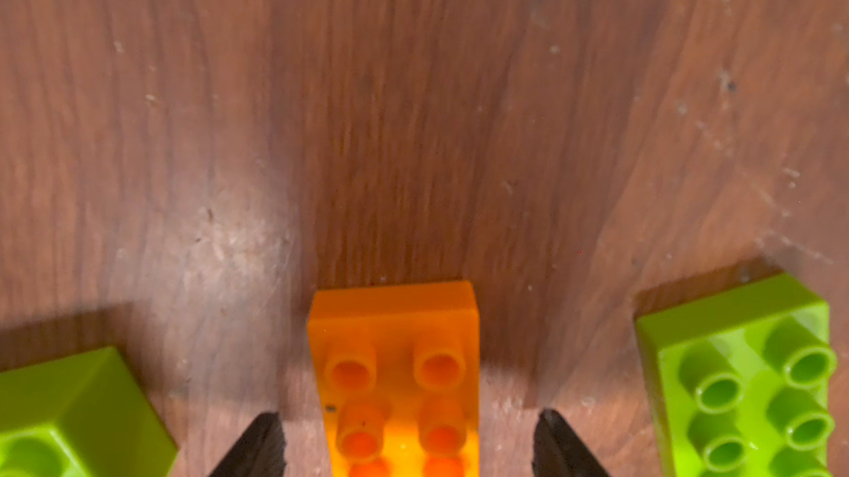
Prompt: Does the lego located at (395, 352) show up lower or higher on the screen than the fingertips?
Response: higher

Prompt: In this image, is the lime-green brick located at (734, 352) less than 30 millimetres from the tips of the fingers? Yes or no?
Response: no

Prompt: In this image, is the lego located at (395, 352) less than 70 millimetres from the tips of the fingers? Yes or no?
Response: yes

